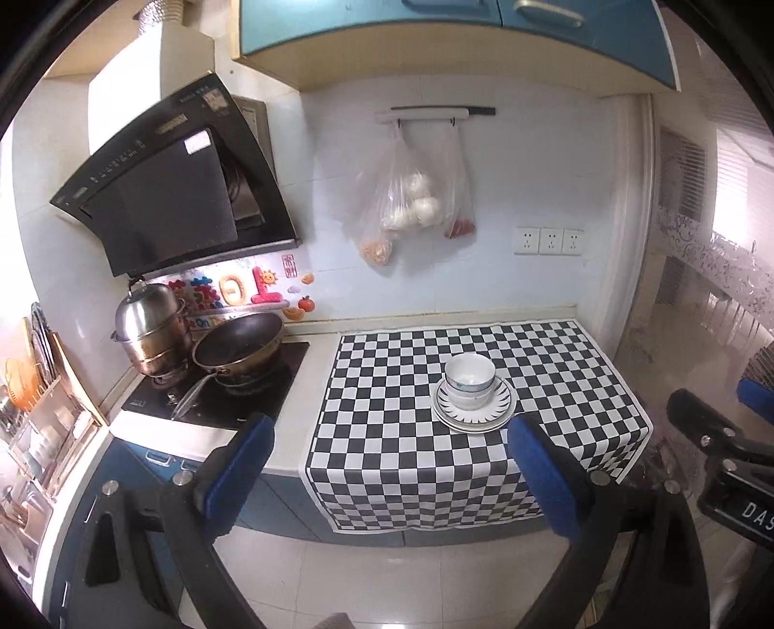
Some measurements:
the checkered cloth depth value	57.7 centimeters.
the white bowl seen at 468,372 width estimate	11.0 centimeters.
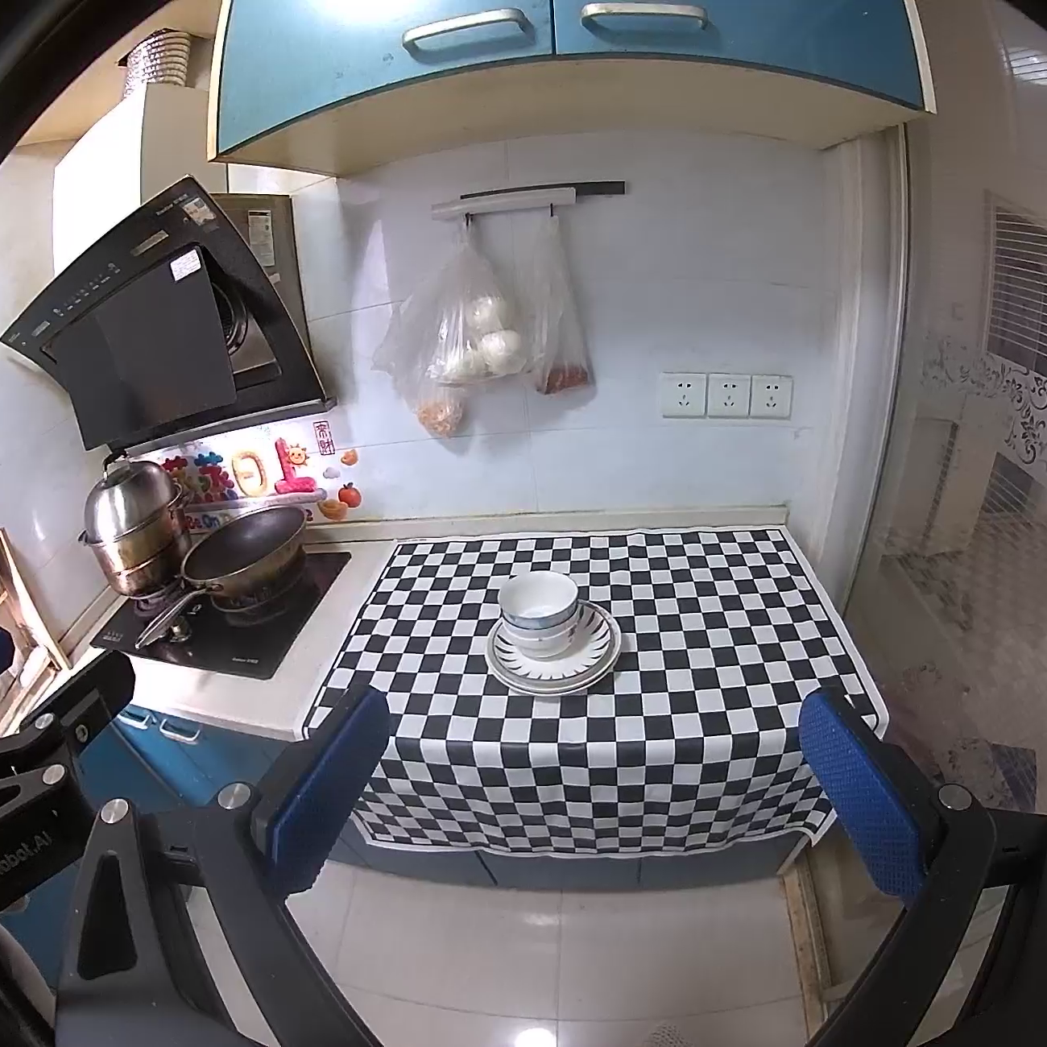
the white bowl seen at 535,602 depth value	69.0 centimeters.
